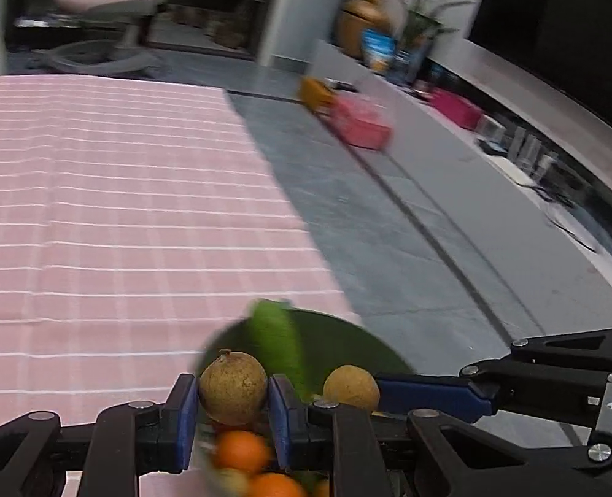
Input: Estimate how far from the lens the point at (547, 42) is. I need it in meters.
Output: 1.47 m
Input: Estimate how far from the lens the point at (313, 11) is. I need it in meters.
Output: 2.71 m
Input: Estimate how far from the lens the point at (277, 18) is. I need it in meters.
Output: 2.71 m
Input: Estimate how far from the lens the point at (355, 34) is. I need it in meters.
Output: 2.35 m
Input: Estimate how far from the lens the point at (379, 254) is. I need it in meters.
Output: 1.43 m
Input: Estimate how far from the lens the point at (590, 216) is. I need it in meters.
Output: 1.50 m
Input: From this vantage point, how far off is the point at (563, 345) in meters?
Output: 0.16 m
